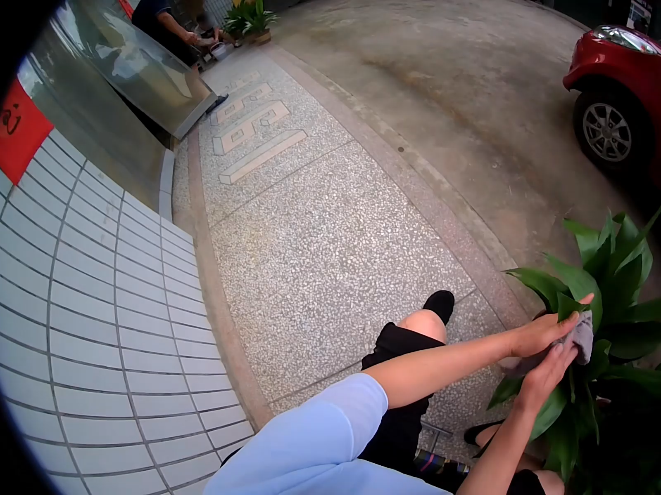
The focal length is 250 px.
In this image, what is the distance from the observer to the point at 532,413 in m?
0.201

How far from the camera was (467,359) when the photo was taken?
0.273 m

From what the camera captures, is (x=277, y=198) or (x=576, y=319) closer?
(x=576, y=319)

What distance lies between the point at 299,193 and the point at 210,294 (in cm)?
62.3

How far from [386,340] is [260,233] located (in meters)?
0.847

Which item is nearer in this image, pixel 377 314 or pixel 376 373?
pixel 376 373

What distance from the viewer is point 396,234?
0.924m

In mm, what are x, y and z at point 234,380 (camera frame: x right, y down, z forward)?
(-404, 533, 871)

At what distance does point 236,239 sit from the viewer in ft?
3.733

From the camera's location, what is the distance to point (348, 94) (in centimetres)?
137.4

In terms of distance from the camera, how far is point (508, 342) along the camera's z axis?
0.837 feet

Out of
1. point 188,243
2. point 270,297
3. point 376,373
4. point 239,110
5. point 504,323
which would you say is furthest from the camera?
point 239,110

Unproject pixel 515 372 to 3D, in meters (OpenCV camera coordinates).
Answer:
(0.300, 0.213, 0.300)

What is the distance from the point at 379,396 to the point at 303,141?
4.179 ft

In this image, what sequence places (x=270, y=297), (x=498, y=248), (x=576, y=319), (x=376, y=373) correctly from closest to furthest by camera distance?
1. (x=576, y=319)
2. (x=376, y=373)
3. (x=498, y=248)
4. (x=270, y=297)

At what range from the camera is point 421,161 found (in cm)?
101.8

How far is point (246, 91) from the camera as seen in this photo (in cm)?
171.5

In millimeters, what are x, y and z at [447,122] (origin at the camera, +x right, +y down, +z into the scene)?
(587, -658, 1094)

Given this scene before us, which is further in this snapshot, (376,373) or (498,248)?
(498,248)

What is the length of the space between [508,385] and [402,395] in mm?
283

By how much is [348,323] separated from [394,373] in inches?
21.93

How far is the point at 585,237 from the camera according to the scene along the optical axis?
1.119ft

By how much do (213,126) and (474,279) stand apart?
6.418 ft
